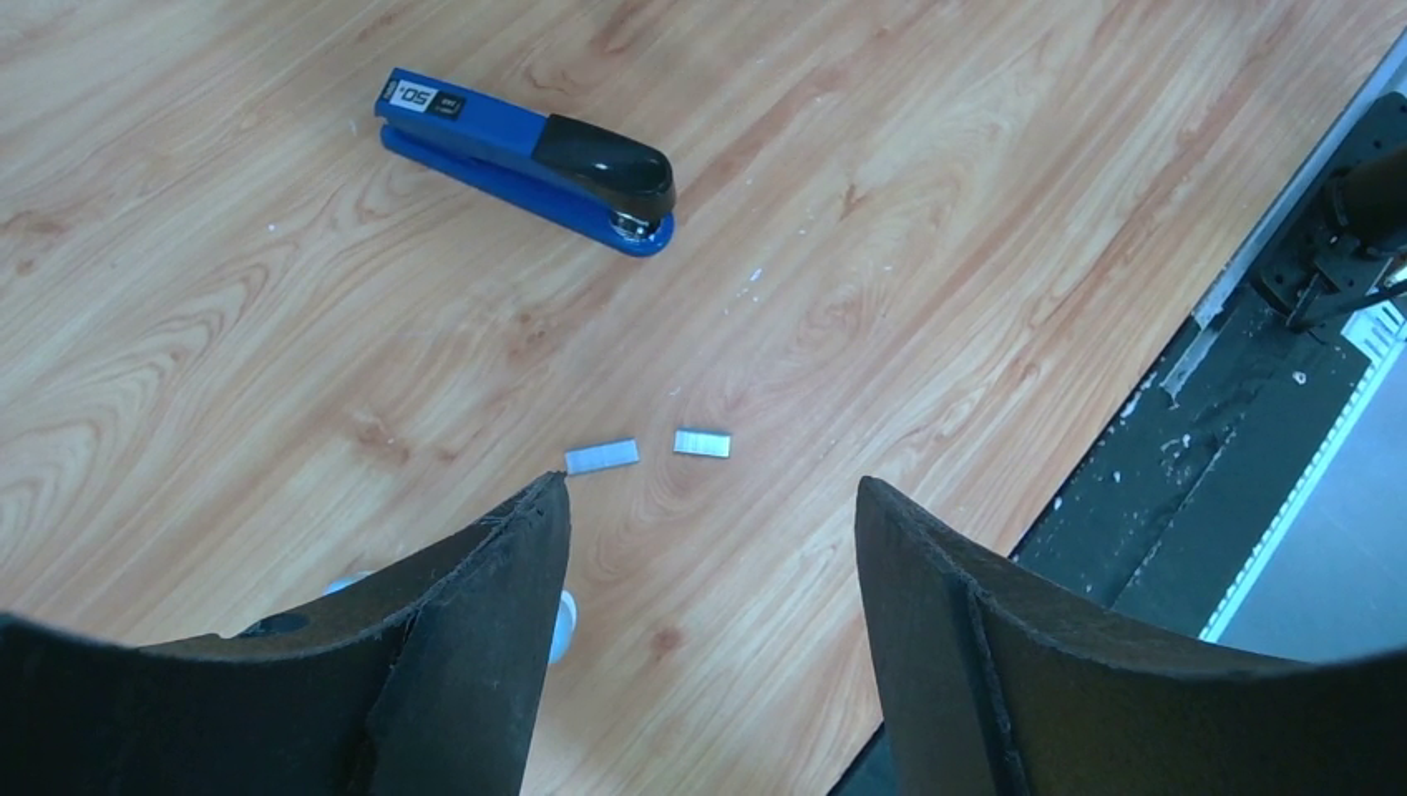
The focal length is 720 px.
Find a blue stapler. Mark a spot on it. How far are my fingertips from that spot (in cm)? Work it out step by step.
Where the fingertips would meet: at (709, 489), depth ≈ 14.9 cm
Blue stapler: at (555, 165), depth ≈ 32.6 cm
Forward = object depth - fingertip depth = 32.6 - 14.9 = 17.7 cm
Right of the fingertips ≈ -7.2 cm
Down from the fingertips ≈ -12.7 cm
Straight-line distance = √(forward² + right² + down²) = √(17.7² + (-7.2)² + (-12.7)²) = 22.9 cm
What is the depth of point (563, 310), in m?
0.370
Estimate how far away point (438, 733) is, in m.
0.078
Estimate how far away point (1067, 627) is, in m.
0.075
